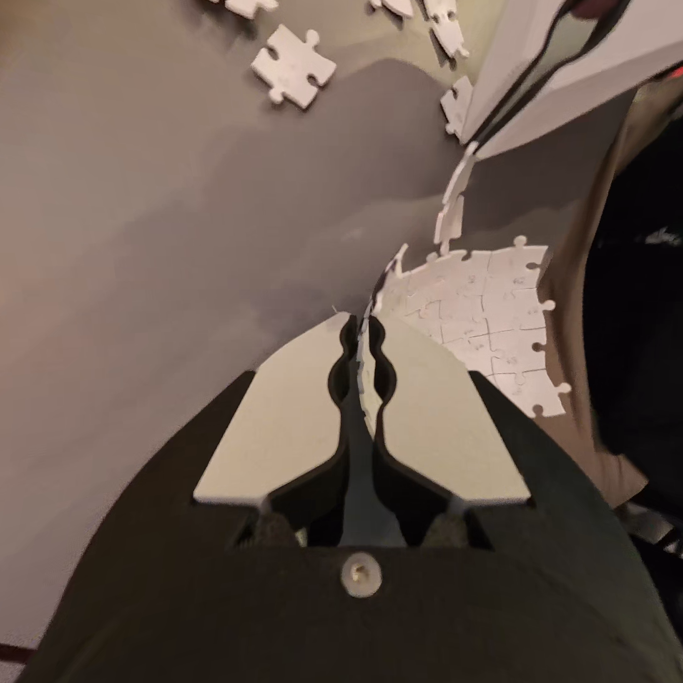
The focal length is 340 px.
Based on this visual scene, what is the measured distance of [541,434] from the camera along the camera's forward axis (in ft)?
0.238

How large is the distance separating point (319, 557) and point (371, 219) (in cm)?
16.1

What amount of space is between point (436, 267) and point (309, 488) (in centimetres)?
12.9

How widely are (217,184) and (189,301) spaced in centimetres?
5.1

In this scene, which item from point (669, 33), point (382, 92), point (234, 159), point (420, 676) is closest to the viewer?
point (420, 676)

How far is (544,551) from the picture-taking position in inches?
2.09

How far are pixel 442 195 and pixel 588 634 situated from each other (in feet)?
0.662

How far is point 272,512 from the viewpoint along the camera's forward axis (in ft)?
0.209

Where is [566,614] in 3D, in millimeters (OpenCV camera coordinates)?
(30, 37, 43)

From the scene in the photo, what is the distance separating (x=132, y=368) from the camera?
13.7 centimetres

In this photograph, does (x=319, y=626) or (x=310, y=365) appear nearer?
(x=319, y=626)

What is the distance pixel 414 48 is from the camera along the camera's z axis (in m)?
0.181

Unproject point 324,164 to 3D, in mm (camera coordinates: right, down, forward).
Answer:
(-8, -87, 164)

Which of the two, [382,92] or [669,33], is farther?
[382,92]

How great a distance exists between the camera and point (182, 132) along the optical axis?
0.455ft

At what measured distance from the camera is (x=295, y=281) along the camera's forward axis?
0.532 ft

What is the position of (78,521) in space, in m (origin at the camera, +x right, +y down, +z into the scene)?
(-0.098, 0.067, 0.133)

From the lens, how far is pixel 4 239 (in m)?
0.119

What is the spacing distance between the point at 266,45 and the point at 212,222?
81 mm

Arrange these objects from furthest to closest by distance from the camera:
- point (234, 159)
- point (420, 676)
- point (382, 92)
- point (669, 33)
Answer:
1. point (382, 92)
2. point (234, 159)
3. point (669, 33)
4. point (420, 676)

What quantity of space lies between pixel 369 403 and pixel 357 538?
0.093 meters

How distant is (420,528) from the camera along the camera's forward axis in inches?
2.77

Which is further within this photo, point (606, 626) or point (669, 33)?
point (669, 33)
